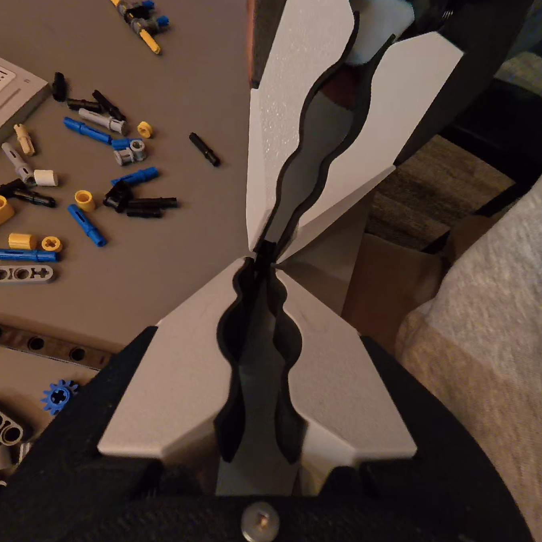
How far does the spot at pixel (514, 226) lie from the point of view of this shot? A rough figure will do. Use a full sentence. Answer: Measured from the camera, the spot at pixel (514, 226) is 17 centimeters away.
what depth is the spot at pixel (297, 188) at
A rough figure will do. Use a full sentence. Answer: Measured from the camera, the spot at pixel (297, 188) is 20 centimeters away.
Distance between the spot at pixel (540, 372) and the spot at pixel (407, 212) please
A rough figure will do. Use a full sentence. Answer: The vector from the spot at pixel (540, 372) to the spot at pixel (407, 212) has a length of 118 centimeters.
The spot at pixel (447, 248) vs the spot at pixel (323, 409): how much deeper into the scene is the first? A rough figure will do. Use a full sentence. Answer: The spot at pixel (447, 248) is farther from the camera than the spot at pixel (323, 409) by 22 centimeters.
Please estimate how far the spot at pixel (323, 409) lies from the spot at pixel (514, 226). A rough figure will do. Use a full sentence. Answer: The estimated distance from the spot at pixel (514, 226) to the spot at pixel (323, 409) is 15 centimeters.
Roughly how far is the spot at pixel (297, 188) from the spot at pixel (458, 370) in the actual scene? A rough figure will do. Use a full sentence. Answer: From the spot at pixel (297, 188) to the spot at pixel (458, 370) it is 13 centimeters.
